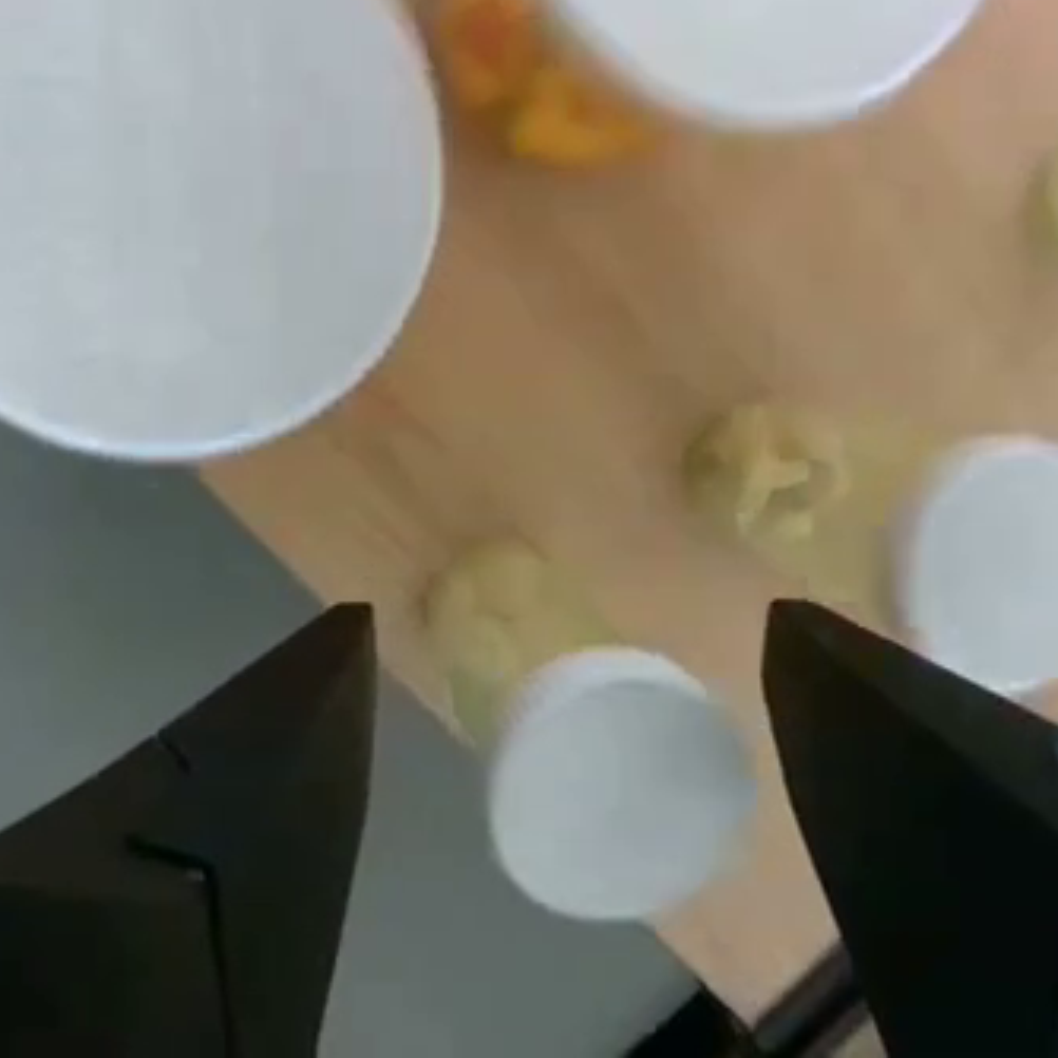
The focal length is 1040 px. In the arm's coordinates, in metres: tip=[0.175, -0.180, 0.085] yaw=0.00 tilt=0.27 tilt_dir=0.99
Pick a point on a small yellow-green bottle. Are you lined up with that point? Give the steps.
Small yellow-green bottle: pixel (622, 780)
Going straight down, the gripper lands at: (599, 661)
Gap right in the picture ≈ -0.002 m
Gap up in the picture ≈ -0.005 m
Picture right, in the arm's axes = (cos(yaw), sin(yaw)) = (cos(0.00), sin(0.00)) = (1.000, 0.000)
Picture up, in the arm's axes = (-sin(yaw), cos(yaw)) = (0.000, 1.000)
Move = gap right × picture right + gap up × picture up = -0.002 × (1.000, 0.000) + (-0.005) × (0.000, 1.000) = (-0.002, -0.005) m
Goal = tip + move = (0.175, -0.180) + (-0.002, -0.005) = (0.173, -0.185) m
Distance to move = √((-0.002)² + (-0.005)²) = 0.005 m
Lined up (within 0.02 m)? 0.005 < 0.02, so yes
